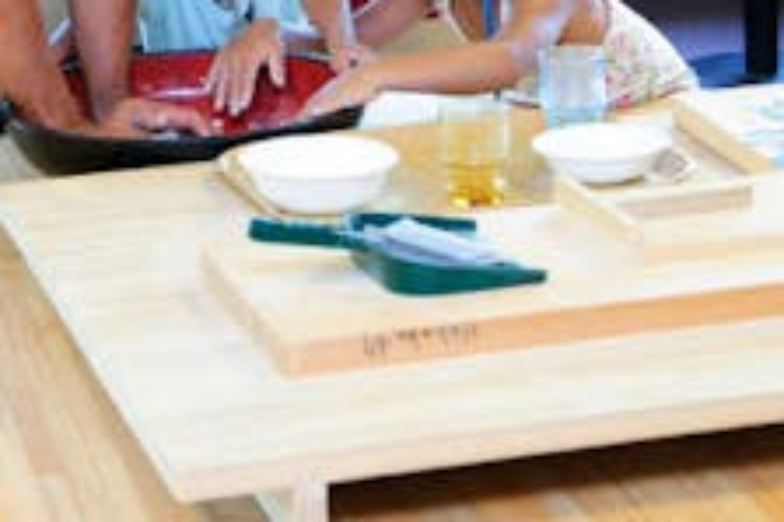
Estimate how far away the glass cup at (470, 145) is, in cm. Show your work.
Opposite edges: (472, 95), (477, 208)
Real span parallel to the image plane ≈ 10.7 cm
Span in pixels = √((477 - 472)² + (208 - 95)²) = 113 px
Focal length ≈ 2700 px
Depth = focal length · real span / span in pixels = 2700 · 10.7 / 113 = 255.7 cm
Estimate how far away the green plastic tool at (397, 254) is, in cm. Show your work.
Opposite edges: (247, 227), (546, 275)
Real span parallel to the image plane ≈ 24.6 cm
Span in pixels = √((546 - 247)² + (275 - 227)²) = 303 px
Depth = focal length · real span / span in pixels = 2700 · 24.6 / 303 = 219.2 cm
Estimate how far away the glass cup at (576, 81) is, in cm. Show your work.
Opposite edges: (570, 45), (570, 125)
Real span parallel to the image plane ≈ 8.1 cm
Span in pixels = 125 - 45 = 80 px
Depth = focal length · real span / span in pixels = 2700 · 8.1 / 80 = 273.4 cm
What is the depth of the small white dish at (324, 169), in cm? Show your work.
Opposite edges: (228, 160), (399, 159)
Real span parallel to the image plane ≈ 15.7 cm
Span in pixels = √((399 - 228)² + (160 - 159)²) = 171 px
Depth = focal length · real span / span in pixels = 2700 · 15.7 / 171 = 247.9 cm
